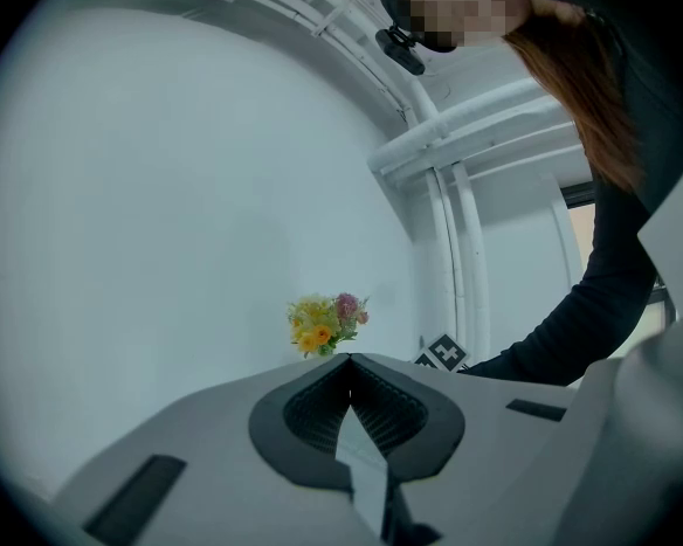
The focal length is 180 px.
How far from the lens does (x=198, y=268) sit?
1.406 ft

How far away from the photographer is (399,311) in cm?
109.0

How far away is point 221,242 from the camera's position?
481mm

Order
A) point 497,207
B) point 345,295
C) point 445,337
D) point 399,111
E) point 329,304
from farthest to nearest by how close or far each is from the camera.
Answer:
1. point 399,111
2. point 497,207
3. point 345,295
4. point 329,304
5. point 445,337

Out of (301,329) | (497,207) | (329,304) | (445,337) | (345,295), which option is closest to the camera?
(445,337)

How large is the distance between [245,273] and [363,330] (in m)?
0.597

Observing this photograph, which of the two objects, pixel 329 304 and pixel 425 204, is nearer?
pixel 329 304

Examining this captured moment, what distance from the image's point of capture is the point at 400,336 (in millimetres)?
1075

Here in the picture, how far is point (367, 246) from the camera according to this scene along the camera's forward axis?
95.5cm

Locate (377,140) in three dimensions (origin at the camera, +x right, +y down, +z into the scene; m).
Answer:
(0.292, -1.107, 1.244)

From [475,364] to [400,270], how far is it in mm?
734

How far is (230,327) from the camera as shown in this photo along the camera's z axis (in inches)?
18.49

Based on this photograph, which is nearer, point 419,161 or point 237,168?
point 237,168

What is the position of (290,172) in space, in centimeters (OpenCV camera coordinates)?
(-21.9, -42.8, 67.5)

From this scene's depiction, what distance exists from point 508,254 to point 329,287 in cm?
113.7

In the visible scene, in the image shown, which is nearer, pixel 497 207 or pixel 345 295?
pixel 345 295

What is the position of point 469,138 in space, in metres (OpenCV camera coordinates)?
(0.757, -0.801, 0.741)

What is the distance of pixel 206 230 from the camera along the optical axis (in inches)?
17.77

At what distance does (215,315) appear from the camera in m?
0.447

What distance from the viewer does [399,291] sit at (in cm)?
112.1

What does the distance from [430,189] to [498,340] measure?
1.103 meters

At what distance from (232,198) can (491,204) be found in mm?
1487

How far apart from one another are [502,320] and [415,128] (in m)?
1.306
